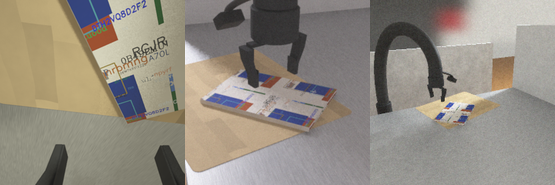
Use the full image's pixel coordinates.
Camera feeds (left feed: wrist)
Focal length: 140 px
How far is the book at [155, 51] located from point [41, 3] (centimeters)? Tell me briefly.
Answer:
The estimated distance from point [41, 3] to the book at [155, 51] is 13.3 cm.
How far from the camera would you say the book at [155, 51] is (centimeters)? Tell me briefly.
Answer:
The book at [155, 51] lies at roughly 15.2 cm from the camera.
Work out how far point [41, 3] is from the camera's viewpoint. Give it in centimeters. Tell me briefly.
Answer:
In camera coordinates, point [41, 3] has a depth of 14.3 cm.
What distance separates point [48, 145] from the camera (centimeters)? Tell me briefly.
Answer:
Point [48, 145] lies at roughly 29.6 cm from the camera.
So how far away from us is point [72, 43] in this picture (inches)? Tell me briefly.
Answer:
The range from the camera to point [72, 43] is 6.5 in.
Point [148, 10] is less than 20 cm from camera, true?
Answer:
Yes
